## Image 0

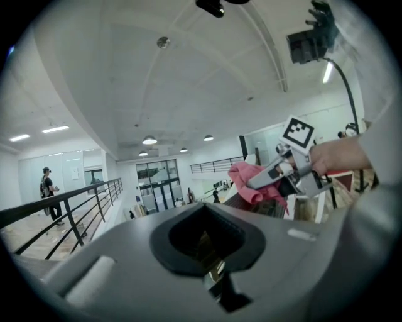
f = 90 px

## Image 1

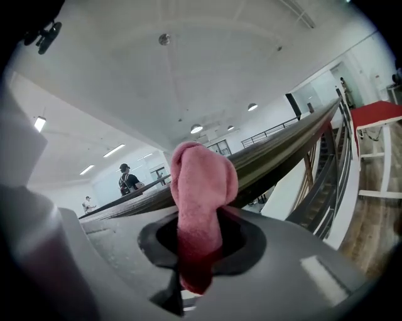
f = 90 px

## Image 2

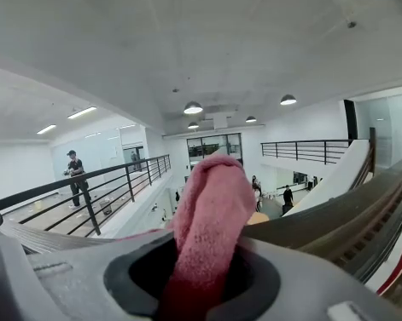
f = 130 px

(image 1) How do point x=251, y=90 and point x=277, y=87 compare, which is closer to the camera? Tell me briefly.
Point x=277, y=87 is closer to the camera.
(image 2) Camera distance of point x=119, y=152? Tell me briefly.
13.7ft, roughly.
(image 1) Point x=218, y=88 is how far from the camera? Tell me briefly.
About 11.7ft from the camera.
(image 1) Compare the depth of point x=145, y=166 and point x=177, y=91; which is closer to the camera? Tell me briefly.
Point x=177, y=91 is nearer the lens.
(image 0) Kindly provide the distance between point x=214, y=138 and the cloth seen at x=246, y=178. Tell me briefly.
roughly 18.9ft
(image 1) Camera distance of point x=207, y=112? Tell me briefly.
17.1ft from the camera.
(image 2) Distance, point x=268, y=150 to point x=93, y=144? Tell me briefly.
Around 28.1ft.
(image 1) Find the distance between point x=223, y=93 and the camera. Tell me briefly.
It's 13.2ft away.
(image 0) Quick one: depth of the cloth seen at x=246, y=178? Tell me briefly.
The camera is 0.7ft from the cloth seen at x=246, y=178.
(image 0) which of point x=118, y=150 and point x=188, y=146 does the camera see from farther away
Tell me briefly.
Farther: point x=188, y=146
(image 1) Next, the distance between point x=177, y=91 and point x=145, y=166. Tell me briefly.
My estimate is 11.8ft.
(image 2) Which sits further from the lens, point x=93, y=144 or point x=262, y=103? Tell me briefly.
Point x=262, y=103 is further away.
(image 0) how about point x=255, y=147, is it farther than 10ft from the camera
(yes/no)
yes
